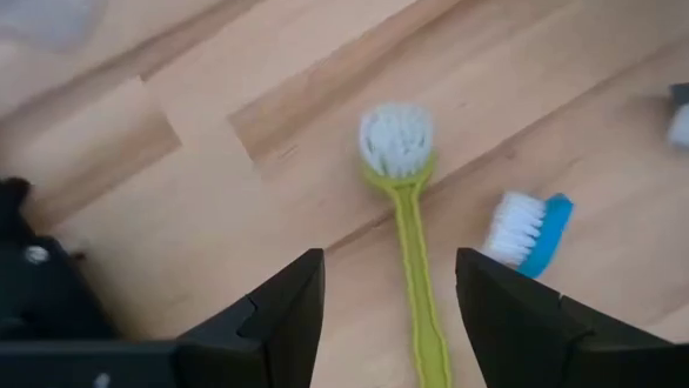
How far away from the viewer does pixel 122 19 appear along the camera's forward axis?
217mm

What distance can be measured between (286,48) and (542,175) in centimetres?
16.2

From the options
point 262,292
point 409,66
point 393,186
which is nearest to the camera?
point 262,292

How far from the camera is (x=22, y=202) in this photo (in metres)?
0.221

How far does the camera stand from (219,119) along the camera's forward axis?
21.8cm

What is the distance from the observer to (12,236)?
0.212 metres

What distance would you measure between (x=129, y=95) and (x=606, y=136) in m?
0.272

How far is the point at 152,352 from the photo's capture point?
1.39 inches

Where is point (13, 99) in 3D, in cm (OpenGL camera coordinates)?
(-18.6, 5.3, -22.1)

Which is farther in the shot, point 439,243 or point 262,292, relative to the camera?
point 439,243

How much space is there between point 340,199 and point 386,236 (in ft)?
0.112

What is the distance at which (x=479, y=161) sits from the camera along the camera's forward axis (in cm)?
21.5

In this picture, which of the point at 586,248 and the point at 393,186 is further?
the point at 586,248

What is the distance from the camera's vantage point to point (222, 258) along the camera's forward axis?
22.2cm

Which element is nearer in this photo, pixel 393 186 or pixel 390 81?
pixel 393 186

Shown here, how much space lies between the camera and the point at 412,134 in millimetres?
180

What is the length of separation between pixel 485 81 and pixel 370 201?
9.3cm

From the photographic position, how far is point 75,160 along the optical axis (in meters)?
0.222

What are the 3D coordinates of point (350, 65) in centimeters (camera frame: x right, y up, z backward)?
(0.4, 7.2, -21.4)

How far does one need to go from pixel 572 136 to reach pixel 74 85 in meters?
0.284

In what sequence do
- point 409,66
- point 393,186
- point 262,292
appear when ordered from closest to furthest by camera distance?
point 262,292 → point 393,186 → point 409,66

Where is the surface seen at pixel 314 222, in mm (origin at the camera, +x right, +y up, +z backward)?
(-17, -17, -219)

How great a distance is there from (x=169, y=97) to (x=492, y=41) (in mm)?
184
